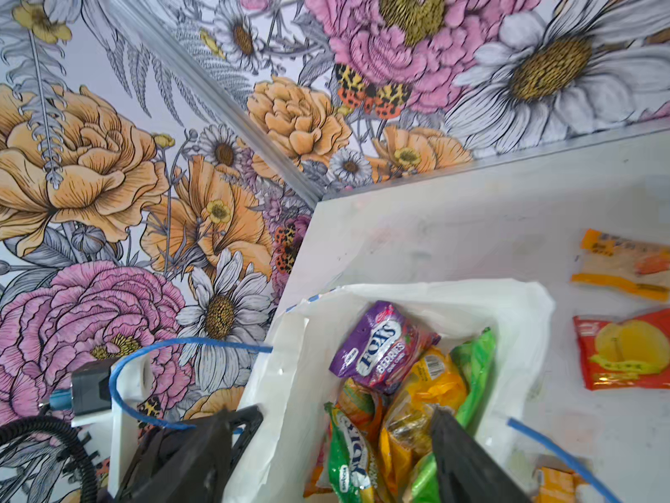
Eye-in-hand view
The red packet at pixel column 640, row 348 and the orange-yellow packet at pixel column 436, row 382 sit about 228 mm from each other.
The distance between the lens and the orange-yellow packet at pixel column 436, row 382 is 356 mm.
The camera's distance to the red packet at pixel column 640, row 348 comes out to 324 mm.
